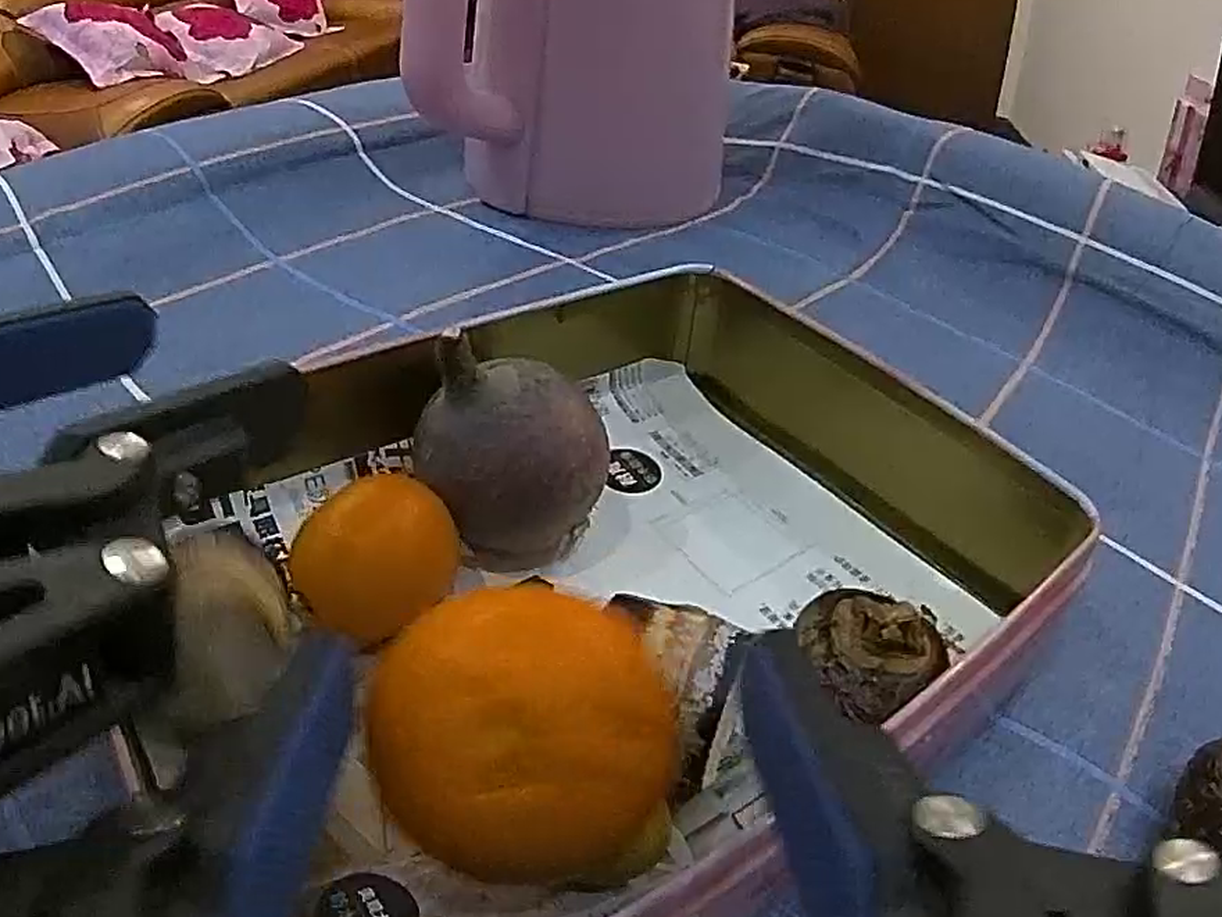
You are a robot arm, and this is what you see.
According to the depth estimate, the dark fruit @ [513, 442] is 19.1 cm from the camera.
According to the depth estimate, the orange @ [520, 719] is 11.7 cm from the camera.
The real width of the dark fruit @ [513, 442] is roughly 4.6 cm.
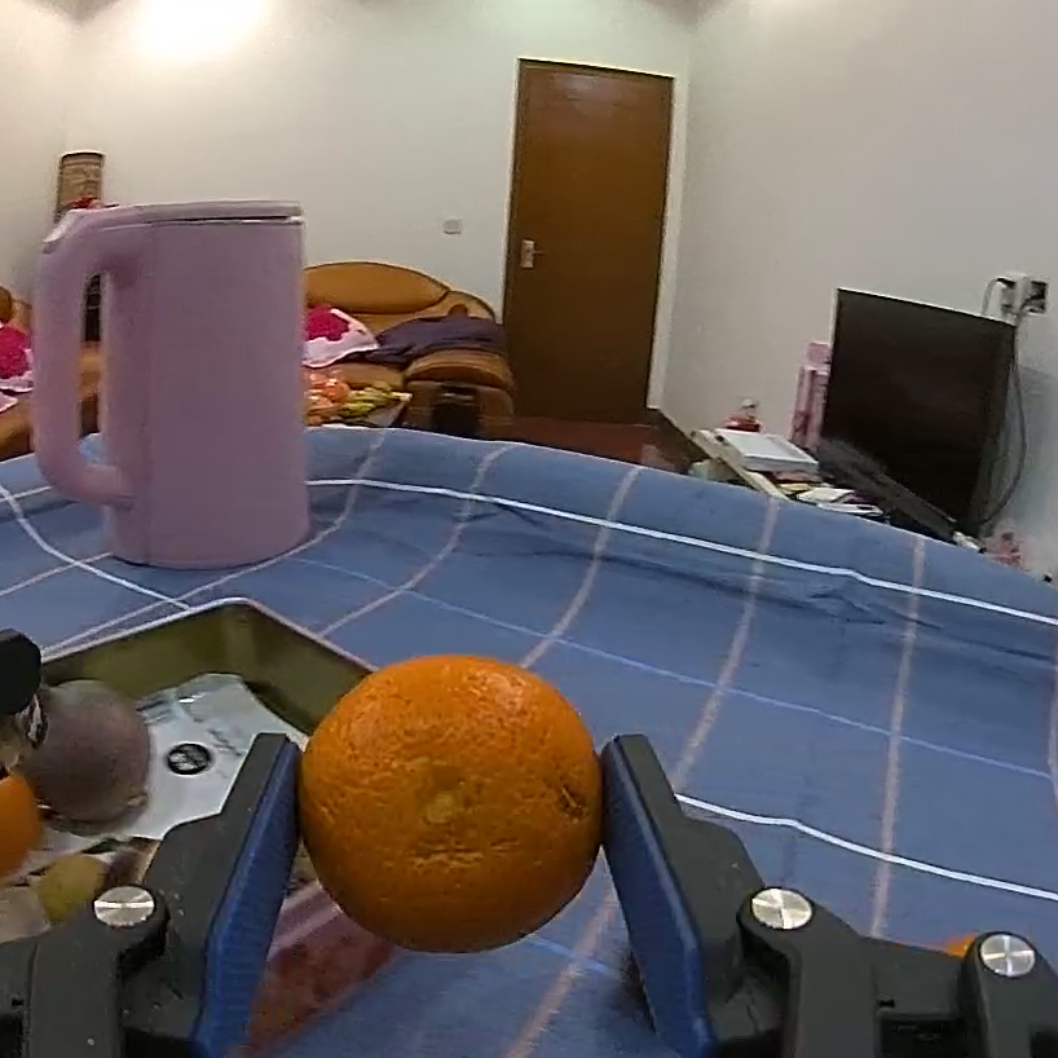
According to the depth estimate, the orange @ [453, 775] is 10.2 cm from the camera.
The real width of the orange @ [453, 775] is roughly 4.3 cm.
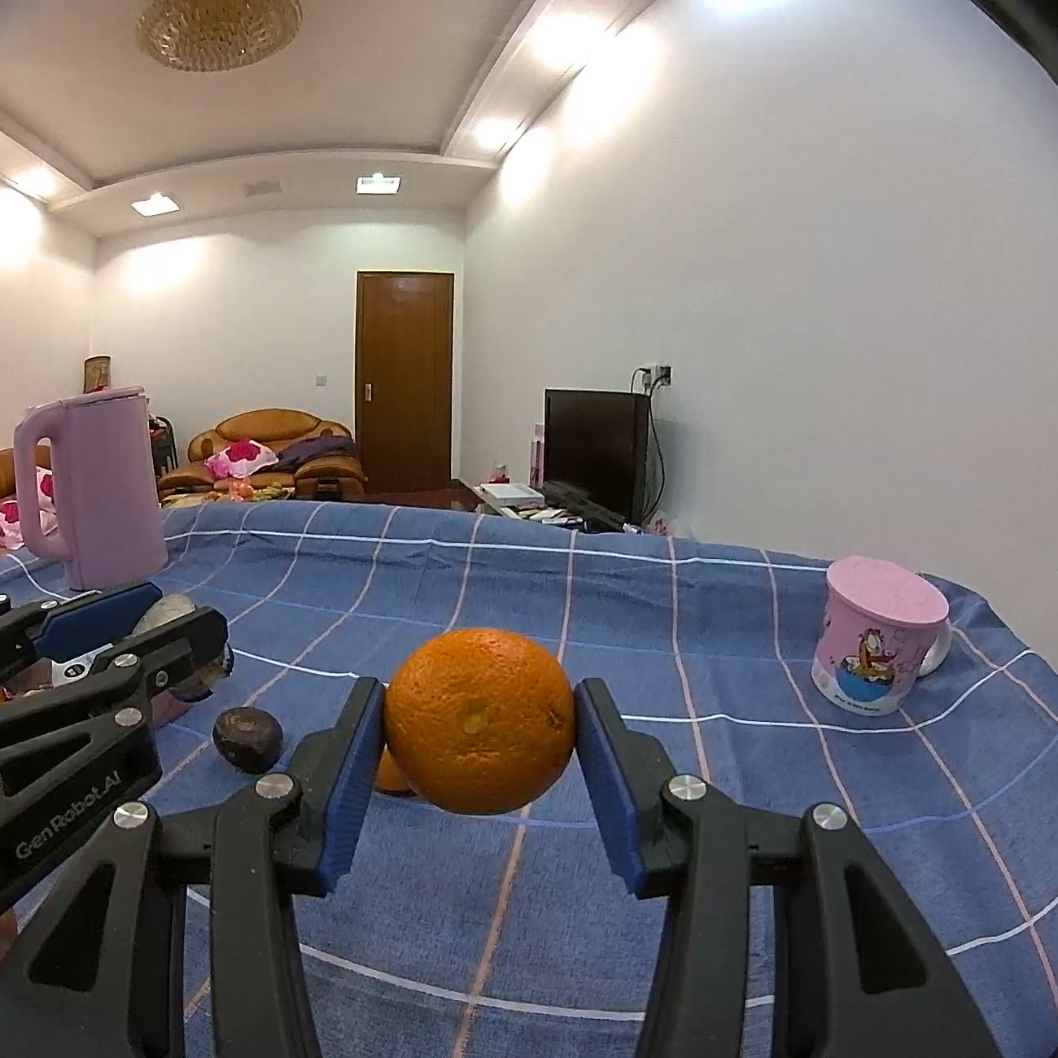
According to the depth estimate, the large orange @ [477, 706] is 10.2 cm from the camera.
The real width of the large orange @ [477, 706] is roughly 4.3 cm.
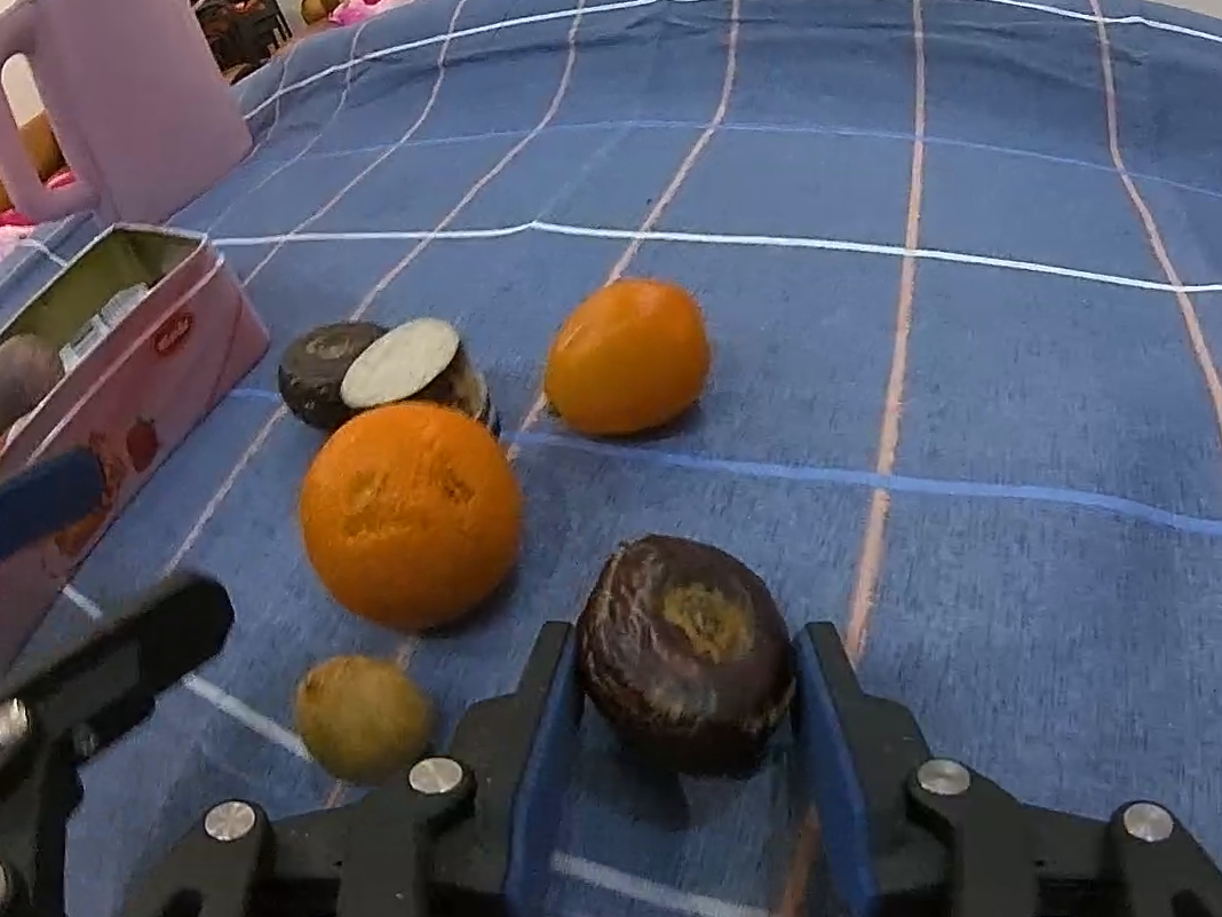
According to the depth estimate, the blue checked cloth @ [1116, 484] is 13.4 cm from the camera.
